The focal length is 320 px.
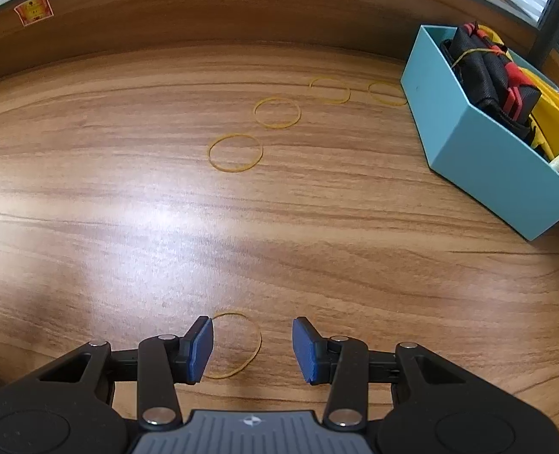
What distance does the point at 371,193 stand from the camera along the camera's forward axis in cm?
26.9

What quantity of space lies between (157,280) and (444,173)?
0.273 m

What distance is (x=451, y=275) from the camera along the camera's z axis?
0.239 meters

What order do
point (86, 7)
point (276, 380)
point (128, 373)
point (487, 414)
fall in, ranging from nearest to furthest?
point (487, 414)
point (128, 373)
point (276, 380)
point (86, 7)

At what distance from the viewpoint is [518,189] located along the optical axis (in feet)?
0.749

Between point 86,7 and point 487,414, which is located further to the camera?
point 86,7

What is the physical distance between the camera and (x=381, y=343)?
211mm

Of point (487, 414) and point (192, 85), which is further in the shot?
point (192, 85)

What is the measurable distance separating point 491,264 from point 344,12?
1.085 ft

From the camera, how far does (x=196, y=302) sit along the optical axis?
0.709 ft

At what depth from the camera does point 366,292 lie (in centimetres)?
22.8

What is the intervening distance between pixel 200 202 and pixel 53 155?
186mm

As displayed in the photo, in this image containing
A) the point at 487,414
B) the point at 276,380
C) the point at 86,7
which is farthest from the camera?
the point at 86,7

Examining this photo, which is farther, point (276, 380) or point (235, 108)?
point (235, 108)

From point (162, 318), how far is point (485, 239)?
29.1cm

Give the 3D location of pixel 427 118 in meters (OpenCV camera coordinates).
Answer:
(0.150, -0.110, 0.281)

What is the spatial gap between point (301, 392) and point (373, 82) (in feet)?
1.112

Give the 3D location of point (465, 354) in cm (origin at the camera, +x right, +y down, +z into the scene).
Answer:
(15.2, 9.9, 20.9)

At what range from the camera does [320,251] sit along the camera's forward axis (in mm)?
240

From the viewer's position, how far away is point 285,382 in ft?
0.638

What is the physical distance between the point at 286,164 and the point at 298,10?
0.730ft

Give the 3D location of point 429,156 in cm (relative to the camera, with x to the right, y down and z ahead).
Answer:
(14.7, -7.0, 28.2)

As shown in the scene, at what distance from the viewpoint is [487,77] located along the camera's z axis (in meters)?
0.210
